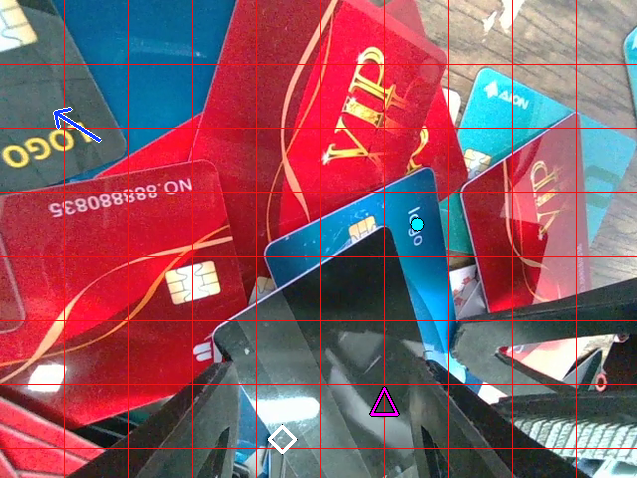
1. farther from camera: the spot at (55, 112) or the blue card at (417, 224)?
The blue card at (417, 224).
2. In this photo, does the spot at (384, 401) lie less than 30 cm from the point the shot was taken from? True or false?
True.
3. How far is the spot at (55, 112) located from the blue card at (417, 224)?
Estimated: 8.9 cm.
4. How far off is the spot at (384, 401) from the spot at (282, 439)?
About 3.4 cm apart.
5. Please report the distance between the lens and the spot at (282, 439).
11.2 cm from the camera.
